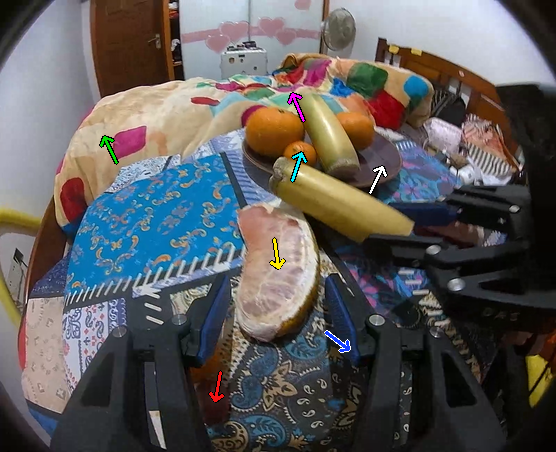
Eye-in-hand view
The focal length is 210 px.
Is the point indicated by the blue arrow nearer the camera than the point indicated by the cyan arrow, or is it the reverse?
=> The point indicated by the blue arrow
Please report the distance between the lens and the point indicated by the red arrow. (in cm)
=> About 7.7 centimeters
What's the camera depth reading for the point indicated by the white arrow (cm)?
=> About 22.2 centimeters
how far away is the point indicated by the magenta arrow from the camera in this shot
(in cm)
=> About 53.0 centimeters
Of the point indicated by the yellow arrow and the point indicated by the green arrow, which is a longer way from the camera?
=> The point indicated by the green arrow
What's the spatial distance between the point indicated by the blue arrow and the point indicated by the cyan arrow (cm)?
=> About 17.1 centimeters
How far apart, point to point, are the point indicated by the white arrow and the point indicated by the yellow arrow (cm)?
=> About 18.0 centimeters
